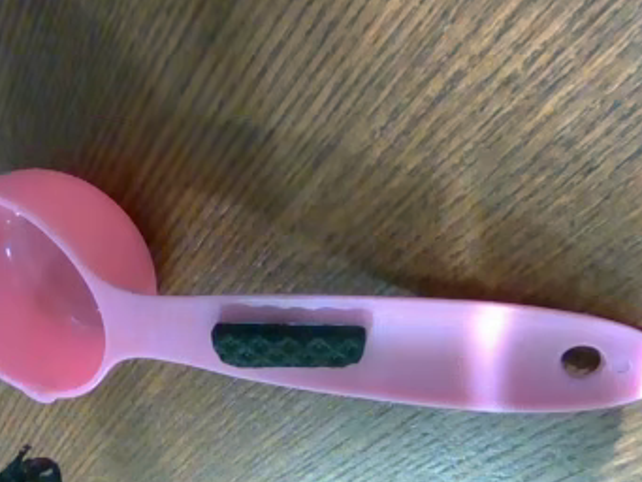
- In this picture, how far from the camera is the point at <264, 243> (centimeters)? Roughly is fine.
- Close to 12 centimeters.
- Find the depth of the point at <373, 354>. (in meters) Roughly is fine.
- 0.10 meters from the camera.
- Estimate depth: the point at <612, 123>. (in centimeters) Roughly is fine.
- Looks like 9 centimeters.
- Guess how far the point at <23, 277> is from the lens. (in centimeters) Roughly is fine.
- Roughly 14 centimeters from the viewpoint.
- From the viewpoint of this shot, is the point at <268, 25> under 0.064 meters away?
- nope
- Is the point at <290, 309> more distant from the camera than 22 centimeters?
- nope
